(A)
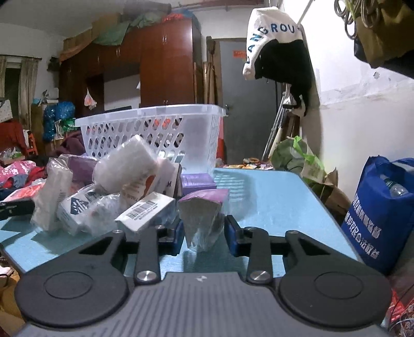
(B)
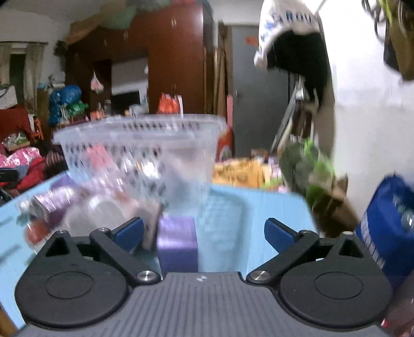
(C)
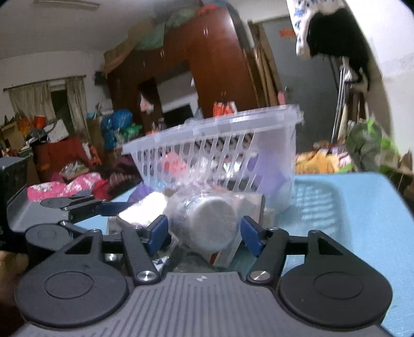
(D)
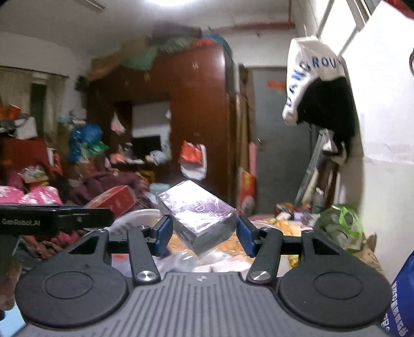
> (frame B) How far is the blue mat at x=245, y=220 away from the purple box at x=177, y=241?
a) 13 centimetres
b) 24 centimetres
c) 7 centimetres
a
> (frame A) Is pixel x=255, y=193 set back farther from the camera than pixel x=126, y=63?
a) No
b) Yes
a
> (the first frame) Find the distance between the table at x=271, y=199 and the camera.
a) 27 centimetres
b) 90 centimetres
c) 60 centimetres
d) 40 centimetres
a
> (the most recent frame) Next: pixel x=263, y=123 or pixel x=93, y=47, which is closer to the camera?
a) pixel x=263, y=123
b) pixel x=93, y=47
a
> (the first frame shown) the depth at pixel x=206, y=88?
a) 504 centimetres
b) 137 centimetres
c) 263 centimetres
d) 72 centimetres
c
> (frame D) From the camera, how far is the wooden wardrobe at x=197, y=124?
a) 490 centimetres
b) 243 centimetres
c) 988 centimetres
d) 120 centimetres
b
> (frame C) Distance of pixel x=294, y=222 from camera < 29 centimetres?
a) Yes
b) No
a
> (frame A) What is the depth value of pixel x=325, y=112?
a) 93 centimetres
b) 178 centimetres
a
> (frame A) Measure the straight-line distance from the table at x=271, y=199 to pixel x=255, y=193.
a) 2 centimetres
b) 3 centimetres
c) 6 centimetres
b
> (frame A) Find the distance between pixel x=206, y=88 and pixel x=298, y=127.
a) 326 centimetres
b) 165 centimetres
b
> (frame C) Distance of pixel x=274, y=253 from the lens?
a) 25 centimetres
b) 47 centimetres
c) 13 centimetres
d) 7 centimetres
d
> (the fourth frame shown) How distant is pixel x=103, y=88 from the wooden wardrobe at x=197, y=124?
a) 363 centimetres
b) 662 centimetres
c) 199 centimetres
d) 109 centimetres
c
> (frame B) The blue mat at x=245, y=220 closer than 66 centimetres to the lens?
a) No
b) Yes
b
